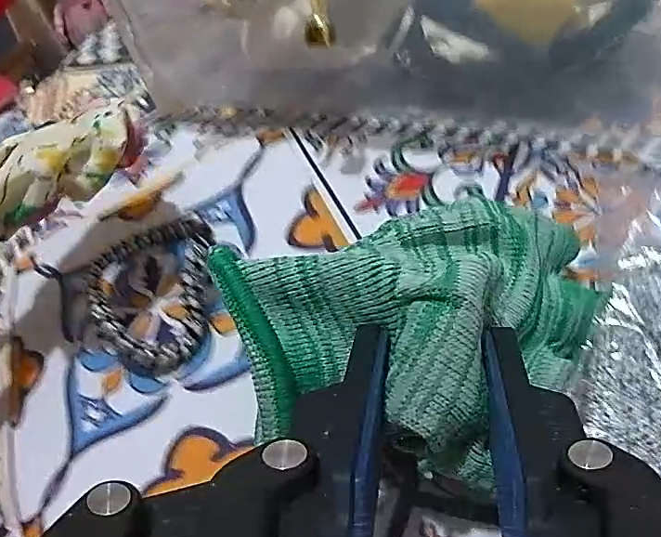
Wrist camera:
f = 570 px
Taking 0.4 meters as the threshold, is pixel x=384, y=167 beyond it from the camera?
Nope
